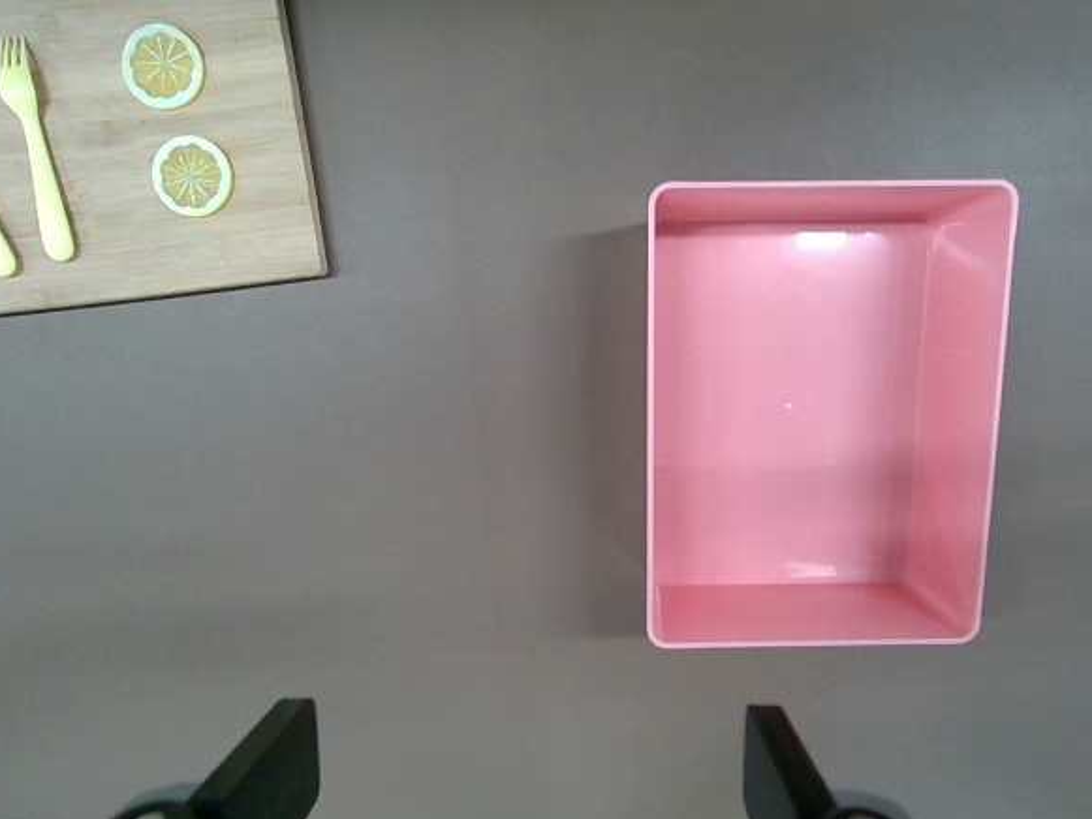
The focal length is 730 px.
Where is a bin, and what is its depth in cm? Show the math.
Location: (989, 416)
Edge pixels: (647, 414), (998, 414)
Size in the image = 998 - 647 = 351 px
Actual size: about 25.3 cm
Depth = focal length * actual size / size in the image = 730 * 25.3 / 351 = 52.6 cm
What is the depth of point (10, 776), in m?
0.652
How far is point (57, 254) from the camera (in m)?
0.556
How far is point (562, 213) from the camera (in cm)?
56.8
